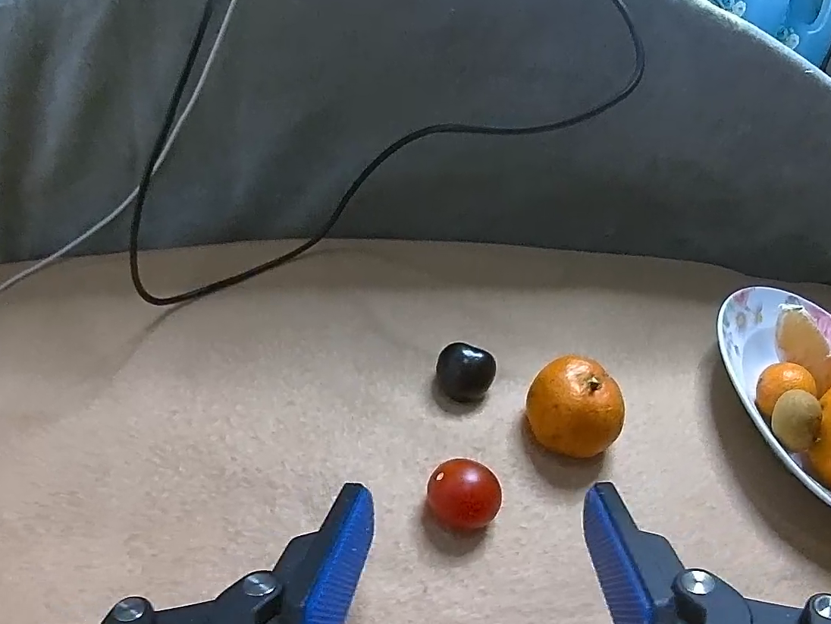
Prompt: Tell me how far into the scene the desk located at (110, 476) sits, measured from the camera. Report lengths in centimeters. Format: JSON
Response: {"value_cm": 13.4}

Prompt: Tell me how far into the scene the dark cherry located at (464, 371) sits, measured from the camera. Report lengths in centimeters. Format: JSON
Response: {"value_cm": 18.9}

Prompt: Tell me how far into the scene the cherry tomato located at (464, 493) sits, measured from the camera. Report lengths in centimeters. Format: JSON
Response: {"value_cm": 15.0}

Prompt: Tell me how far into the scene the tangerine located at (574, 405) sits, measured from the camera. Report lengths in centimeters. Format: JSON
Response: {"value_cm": 17.1}

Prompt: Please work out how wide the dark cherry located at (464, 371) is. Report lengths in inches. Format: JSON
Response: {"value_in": 1.0}

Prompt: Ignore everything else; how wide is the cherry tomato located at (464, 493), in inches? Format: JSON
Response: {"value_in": 1.0}

